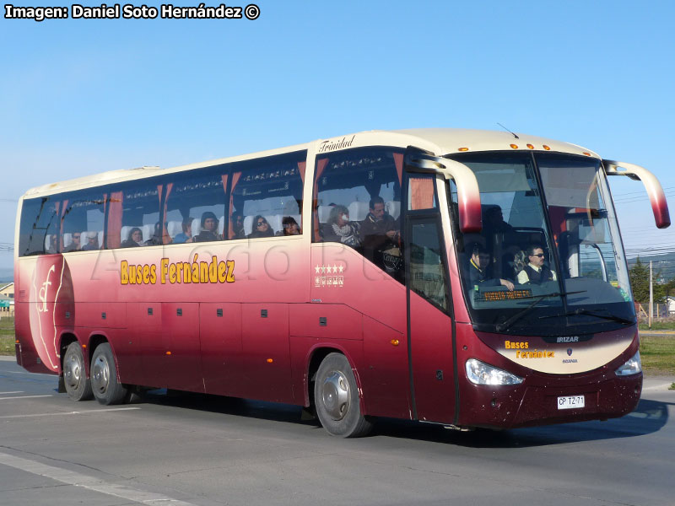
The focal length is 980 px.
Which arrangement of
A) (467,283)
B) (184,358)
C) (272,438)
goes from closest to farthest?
(467,283) < (272,438) < (184,358)

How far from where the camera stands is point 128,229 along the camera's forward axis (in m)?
17.1

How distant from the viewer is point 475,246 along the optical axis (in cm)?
1081

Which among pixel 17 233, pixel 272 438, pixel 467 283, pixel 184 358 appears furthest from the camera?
pixel 17 233

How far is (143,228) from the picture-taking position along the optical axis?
54.9 ft

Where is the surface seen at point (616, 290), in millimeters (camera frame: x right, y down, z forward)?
(3243, 437, 11375)

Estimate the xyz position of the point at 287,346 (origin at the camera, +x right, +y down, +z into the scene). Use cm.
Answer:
(-69, 128, 1340)

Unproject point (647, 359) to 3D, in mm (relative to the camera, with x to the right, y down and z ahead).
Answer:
(8728, 3004, 27531)

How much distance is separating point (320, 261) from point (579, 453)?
13.3ft

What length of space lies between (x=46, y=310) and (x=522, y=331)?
11670 mm

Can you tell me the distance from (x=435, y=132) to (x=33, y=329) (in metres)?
11.3

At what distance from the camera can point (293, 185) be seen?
44.3 ft

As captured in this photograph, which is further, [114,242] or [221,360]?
[114,242]

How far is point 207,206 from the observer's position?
15125 mm

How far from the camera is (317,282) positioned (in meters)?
12.8

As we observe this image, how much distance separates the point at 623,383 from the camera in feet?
36.5

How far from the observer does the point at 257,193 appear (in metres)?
14.1

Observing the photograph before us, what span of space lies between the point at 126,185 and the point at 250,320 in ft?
15.3

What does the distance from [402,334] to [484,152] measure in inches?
91.2

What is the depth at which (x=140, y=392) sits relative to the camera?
1814 centimetres

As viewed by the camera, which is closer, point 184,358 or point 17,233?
point 184,358

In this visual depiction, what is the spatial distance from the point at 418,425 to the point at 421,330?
3101mm

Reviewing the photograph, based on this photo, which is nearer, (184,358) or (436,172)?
(436,172)
